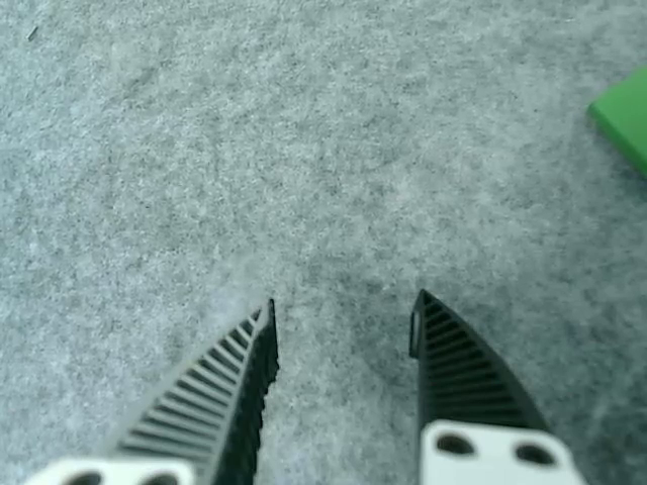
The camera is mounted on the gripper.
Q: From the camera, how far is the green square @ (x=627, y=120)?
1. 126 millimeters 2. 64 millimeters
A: 1. 126 millimeters
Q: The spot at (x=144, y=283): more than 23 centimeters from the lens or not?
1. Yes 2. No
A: 2. No
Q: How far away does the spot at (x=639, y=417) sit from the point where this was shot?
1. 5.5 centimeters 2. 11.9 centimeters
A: 2. 11.9 centimeters
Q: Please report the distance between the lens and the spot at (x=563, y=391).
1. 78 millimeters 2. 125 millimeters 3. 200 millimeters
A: 2. 125 millimeters
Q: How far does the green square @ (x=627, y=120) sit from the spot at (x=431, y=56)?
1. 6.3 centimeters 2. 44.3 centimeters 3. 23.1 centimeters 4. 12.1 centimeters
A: 1. 6.3 centimeters
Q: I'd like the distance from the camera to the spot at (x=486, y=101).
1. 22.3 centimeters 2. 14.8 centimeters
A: 2. 14.8 centimeters
